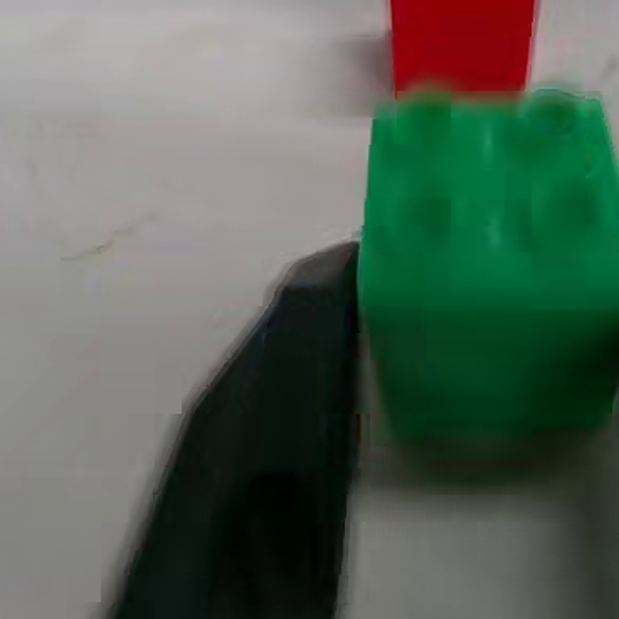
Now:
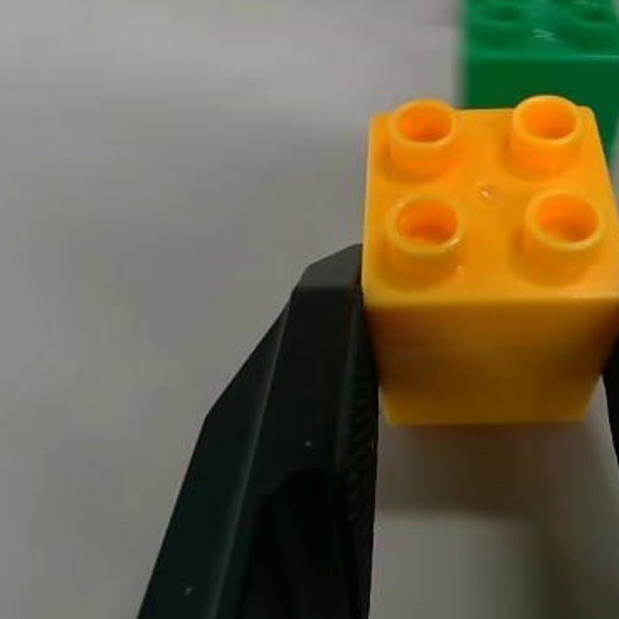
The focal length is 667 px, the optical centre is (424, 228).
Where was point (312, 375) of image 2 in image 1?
on the gripper
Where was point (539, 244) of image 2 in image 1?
moved
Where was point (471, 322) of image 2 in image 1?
moved
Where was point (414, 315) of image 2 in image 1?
moved
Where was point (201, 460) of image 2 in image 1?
on the gripper
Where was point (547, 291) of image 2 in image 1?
moved
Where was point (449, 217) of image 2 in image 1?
moved
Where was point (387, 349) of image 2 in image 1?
on the gripper
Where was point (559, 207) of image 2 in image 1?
moved
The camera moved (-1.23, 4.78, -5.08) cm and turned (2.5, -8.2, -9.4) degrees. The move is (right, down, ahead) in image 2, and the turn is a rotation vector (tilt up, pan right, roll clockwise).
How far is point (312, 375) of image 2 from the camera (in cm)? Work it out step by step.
Same point in image 1: it moves with the camera, so can't triangulate
Depth by eye ≈ 6.5 cm
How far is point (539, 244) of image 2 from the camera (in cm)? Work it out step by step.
Same point in image 1: it moved, so can't triangulate
Depth by eye ≈ 7.5 cm
